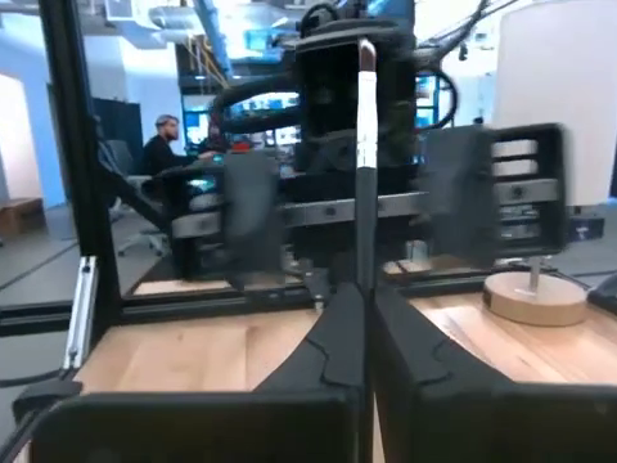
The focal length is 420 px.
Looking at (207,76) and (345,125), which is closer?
(345,125)

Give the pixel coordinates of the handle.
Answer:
(361,275)

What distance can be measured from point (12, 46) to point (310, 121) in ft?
18.249

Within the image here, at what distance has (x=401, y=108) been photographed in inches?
7.87

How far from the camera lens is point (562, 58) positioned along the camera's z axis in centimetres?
50.2

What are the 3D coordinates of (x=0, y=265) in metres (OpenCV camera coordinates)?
(-2.579, 0.287, 3.565)

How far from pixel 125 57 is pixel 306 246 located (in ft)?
17.672

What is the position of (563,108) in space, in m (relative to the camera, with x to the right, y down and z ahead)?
(0.324, -0.156, 0.514)

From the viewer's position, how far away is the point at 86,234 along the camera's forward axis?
572mm

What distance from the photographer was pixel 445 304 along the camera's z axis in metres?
0.646

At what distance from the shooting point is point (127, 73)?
15.737 ft

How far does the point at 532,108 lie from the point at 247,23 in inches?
188.04

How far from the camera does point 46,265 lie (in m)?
3.591

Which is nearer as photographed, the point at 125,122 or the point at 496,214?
the point at 496,214

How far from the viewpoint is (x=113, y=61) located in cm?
474.0

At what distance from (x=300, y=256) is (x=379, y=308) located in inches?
4.62

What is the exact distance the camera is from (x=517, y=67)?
1.741ft

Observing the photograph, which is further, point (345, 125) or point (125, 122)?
point (125, 122)
